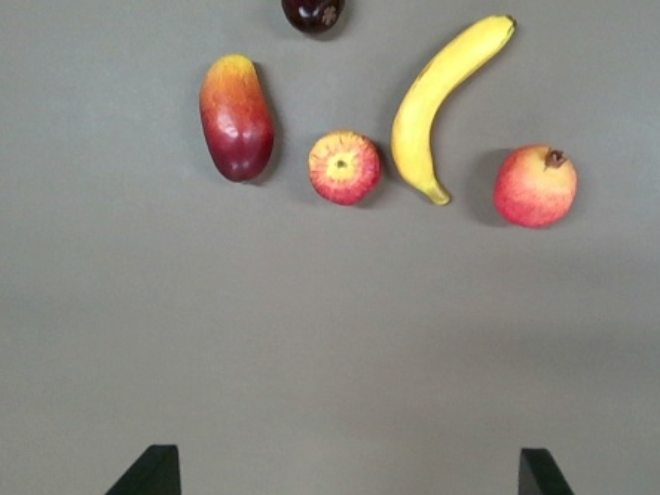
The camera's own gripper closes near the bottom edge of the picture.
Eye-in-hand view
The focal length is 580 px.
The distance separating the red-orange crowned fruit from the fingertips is 409 mm.
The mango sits 443 mm from the gripper's fingertips.
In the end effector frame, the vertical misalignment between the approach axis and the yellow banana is 178 mm up.
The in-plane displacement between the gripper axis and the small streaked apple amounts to 27 mm left and 116 mm up.
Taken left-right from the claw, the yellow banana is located 56 mm right.
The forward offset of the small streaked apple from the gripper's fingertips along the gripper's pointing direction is 384 mm.
